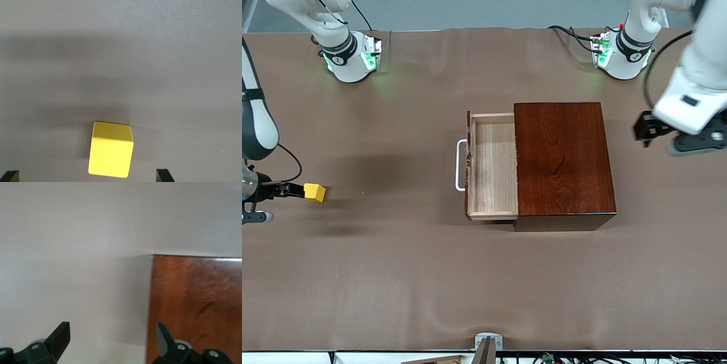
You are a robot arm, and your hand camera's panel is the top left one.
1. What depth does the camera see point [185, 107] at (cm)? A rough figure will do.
It's roughly 31 centimeters from the lens.
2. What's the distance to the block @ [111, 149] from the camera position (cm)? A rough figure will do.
It's roughly 27 centimeters from the lens.
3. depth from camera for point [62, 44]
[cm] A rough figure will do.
Point [62, 44] sits about 28 centimeters away.
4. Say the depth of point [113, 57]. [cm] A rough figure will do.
Depth: 29 centimeters.
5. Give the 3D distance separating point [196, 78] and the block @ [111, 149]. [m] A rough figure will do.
Close to 0.14 meters.
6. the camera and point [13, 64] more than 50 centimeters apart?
no
